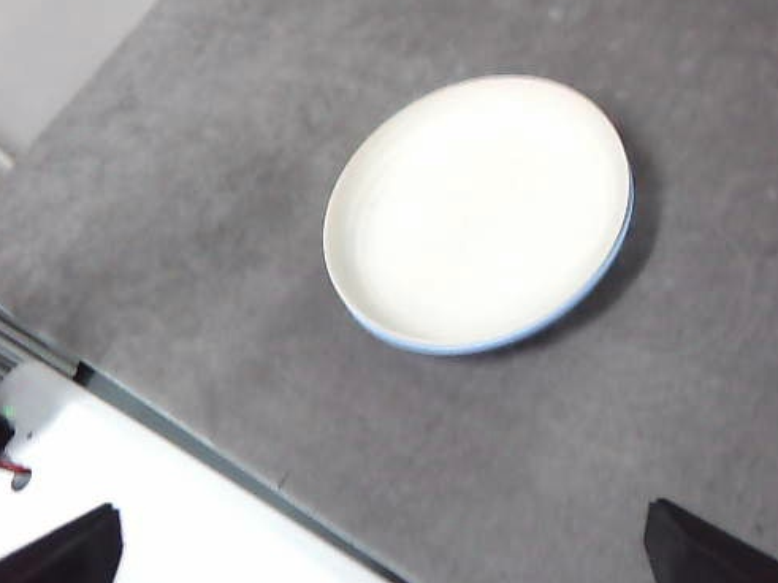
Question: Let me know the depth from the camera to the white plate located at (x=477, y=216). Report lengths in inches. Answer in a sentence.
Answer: The white plate lies at roughly 19 inches from the camera.

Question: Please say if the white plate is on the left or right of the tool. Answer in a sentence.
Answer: Measured against the claw, the white plate lies right.

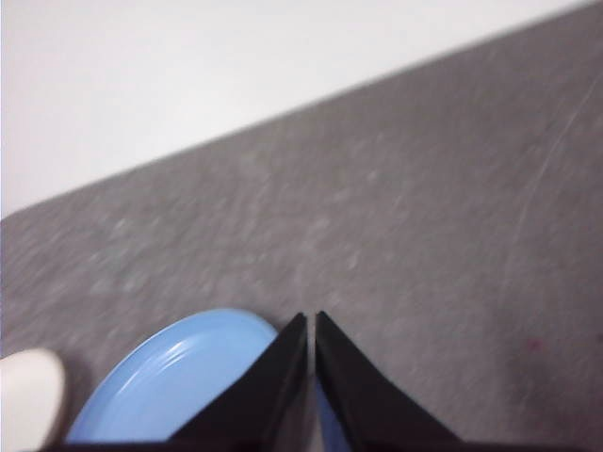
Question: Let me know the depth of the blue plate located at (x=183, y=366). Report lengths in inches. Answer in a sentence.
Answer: The blue plate lies at roughly 15 inches from the camera.

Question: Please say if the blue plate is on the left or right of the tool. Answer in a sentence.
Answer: Measured against the claw, the blue plate lies left.

